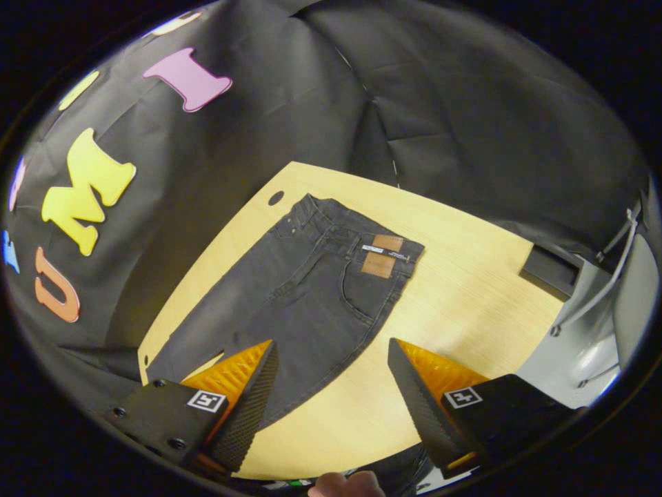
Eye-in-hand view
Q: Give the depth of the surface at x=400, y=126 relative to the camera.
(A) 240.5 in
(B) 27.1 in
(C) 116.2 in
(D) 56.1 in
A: (B)
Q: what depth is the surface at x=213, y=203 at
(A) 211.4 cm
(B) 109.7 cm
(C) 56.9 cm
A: (C)
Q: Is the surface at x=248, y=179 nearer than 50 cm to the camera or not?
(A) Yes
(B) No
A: (B)
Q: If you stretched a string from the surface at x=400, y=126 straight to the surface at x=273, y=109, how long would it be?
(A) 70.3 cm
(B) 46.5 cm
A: (B)
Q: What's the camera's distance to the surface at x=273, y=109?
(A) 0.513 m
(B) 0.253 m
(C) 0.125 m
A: (A)
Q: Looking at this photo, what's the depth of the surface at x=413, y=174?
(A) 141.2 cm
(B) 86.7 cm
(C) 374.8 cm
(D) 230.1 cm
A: (B)
